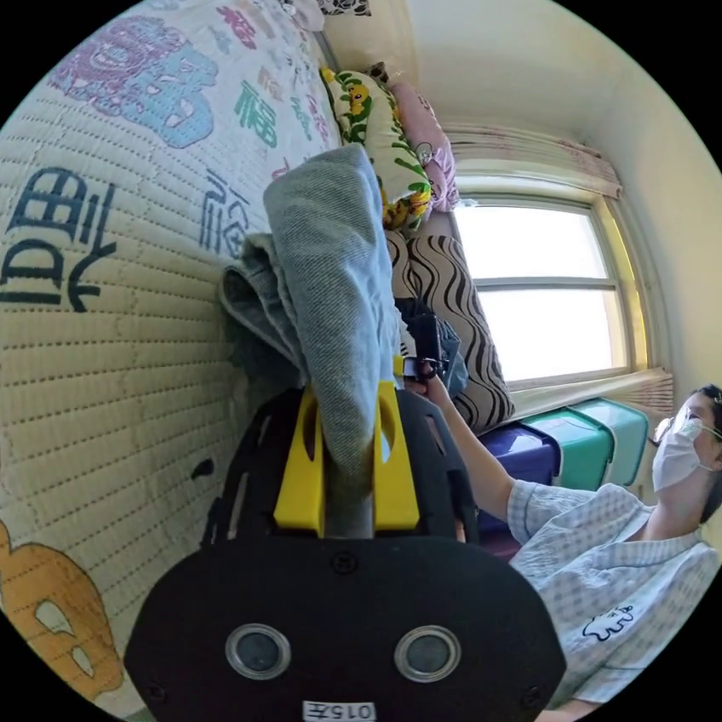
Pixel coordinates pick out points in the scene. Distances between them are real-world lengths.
Question: Straight-line distance, the point at [476, 381] to the point at [149, 409]? No need to be exact. Tell me briefly.
Answer: The distance is about 134 cm.

Question: How far is the point at [443, 202] away from the point at [480, 400]? No need to be exact. Tell me briefly.
Answer: Close to 129 cm.

Question: Which of the point at [532, 278] or the point at [149, 409] is the shorter distance from the camera? Tell me briefly.
Answer: The point at [149, 409].

Question: Next: the point at [518, 246] or the point at [461, 372], which is closer to the camera? Tell me briefly.
Answer: That would be the point at [461, 372].

Question: From this vantage point, how far off is the point at [480, 400]? No need to be exact. Tell me briefly.
Answer: I'd say 120 cm.

Question: What's the depth to the point at [476, 381]? No need to be exact. Tell me briefly.
Answer: The depth is 121 cm.

